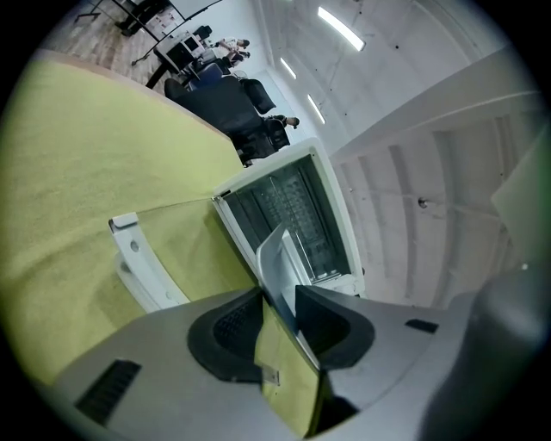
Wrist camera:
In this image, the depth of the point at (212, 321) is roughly 1.5 in.
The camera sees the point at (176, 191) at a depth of 7.8 in.
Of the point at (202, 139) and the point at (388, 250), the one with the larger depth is the point at (388, 250).
